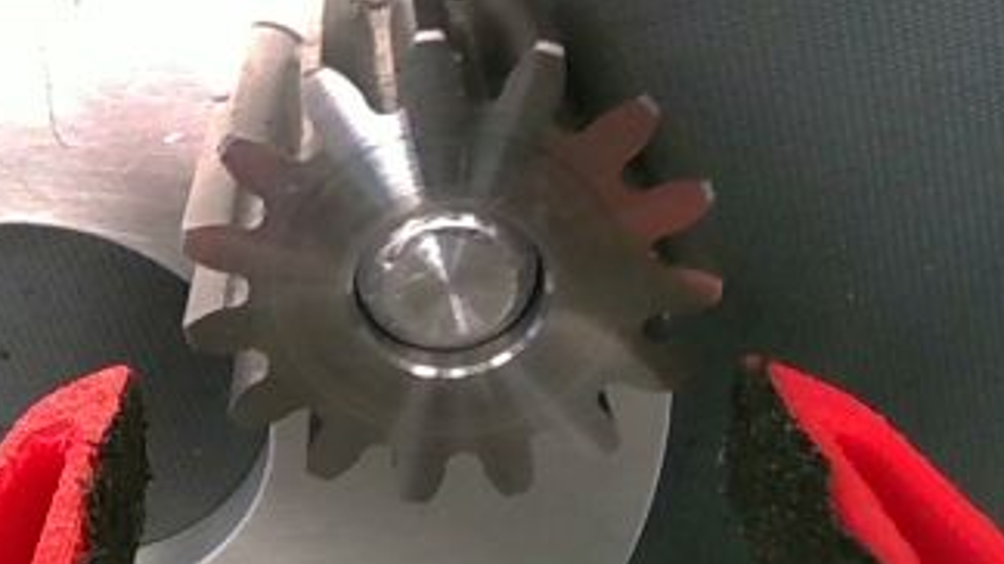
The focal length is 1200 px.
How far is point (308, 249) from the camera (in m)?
0.095
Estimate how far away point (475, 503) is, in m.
0.139
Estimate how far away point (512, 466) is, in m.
0.103
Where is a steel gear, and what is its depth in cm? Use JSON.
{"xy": [432, 274], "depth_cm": 9.5}
